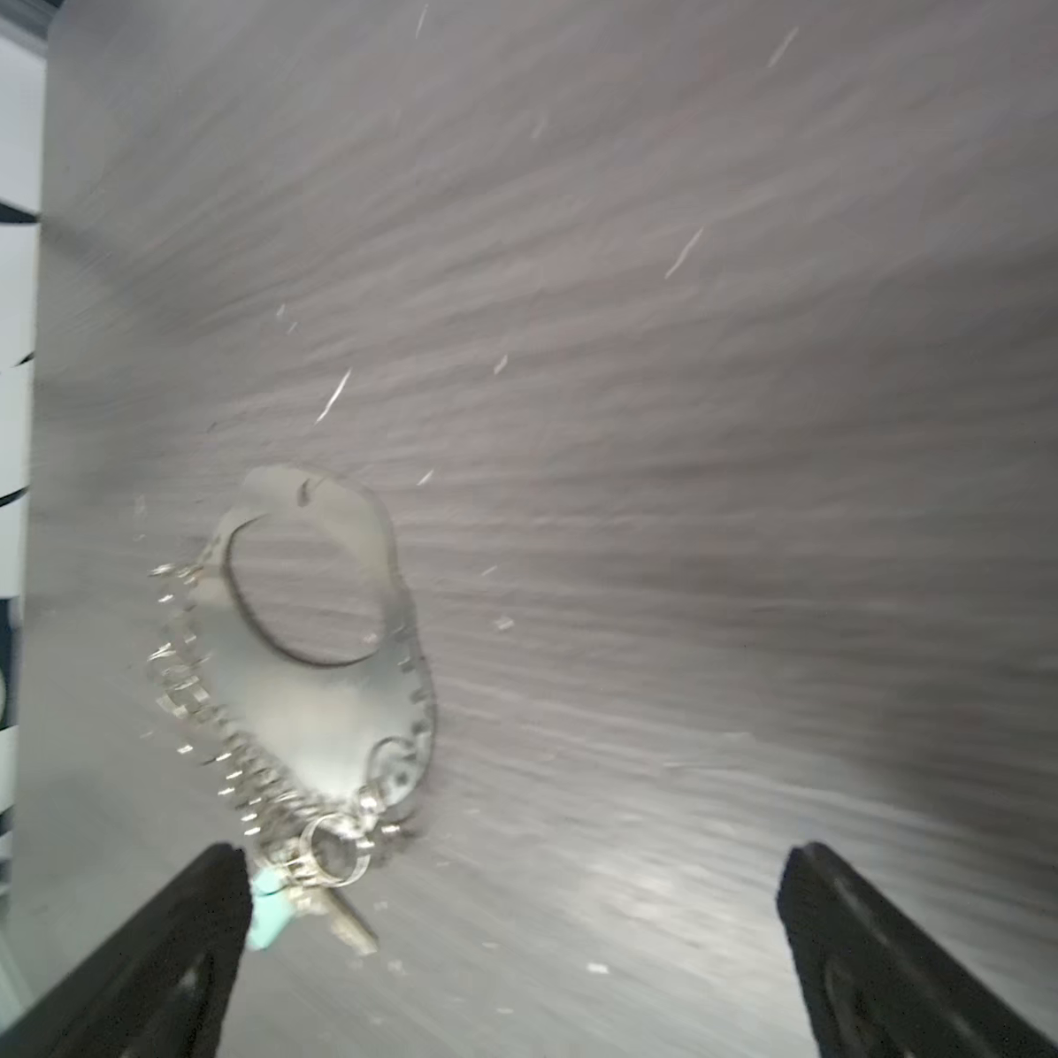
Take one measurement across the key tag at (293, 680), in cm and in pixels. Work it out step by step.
Actual size ≈ 15.5 cm
Edge pixels: (240, 490), (350, 883)
Apparent size = sqrt((350 - 240)^2 + (883 - 490)^2) = 408 px
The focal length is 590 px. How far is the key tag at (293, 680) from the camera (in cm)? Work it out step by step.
Distance from the camera = focal length * actual size / apparent size = 590 * 15.5 / 408 = 22.4 cm
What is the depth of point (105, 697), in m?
0.357
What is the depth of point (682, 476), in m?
0.135
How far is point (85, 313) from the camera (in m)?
0.409
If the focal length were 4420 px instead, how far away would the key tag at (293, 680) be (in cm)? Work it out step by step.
Distance from the camera = focal length * actual size / apparent size = 4420 * 15.5 / 408 = 167.9 cm
